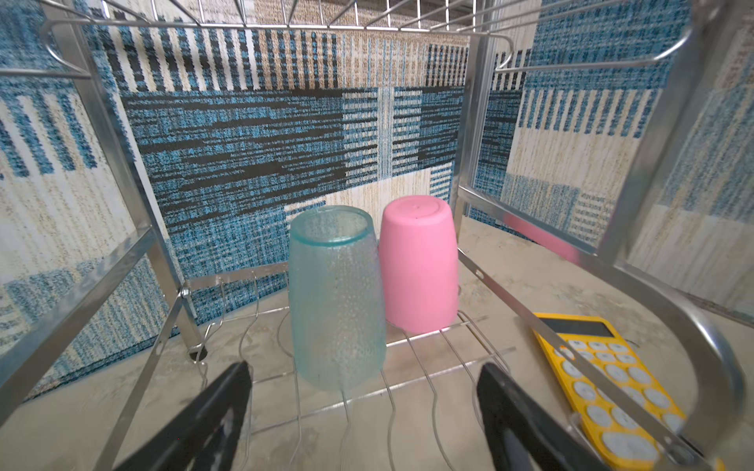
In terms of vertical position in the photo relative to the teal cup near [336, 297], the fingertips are further down.
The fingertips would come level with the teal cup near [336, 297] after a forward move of 3.0 in.
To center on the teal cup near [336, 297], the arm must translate left.
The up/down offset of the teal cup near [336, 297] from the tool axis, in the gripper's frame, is 1.2 in down.
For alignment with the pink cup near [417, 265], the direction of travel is right.
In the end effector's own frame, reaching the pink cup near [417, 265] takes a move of 1.9 in right, 1.5 in down and 4.8 in forward.
